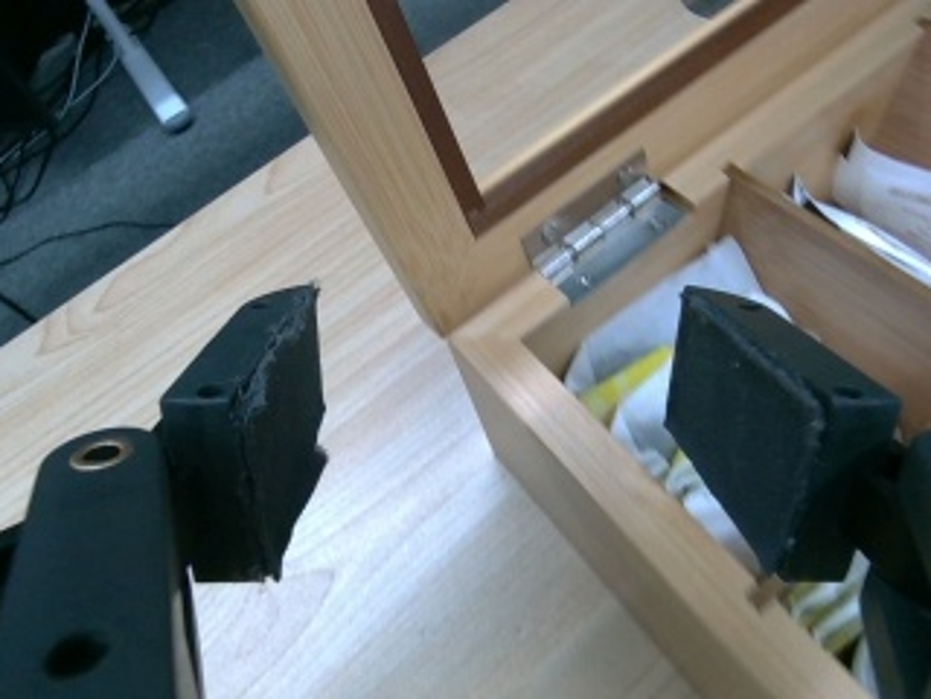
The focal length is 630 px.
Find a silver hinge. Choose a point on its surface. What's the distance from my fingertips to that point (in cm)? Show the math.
Where the fingertips would meet: at (509, 361), depth ≈ 11.2 cm
Silver hinge: at (583, 243), depth ≈ 15.1 cm
Forward = object depth - fingertip depth = 15.1 - 11.2 = 3.9 cm
Right of the fingertips ≈ 2.1 cm
Down from the fingertips ≈ -2.7 cm
Straight-line distance = √(forward² + right² + down²) = √(3.9² + 2.1² + (-2.7)²) = 5.2 cm
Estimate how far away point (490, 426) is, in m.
0.18
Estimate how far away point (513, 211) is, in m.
0.14
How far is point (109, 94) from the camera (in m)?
1.57
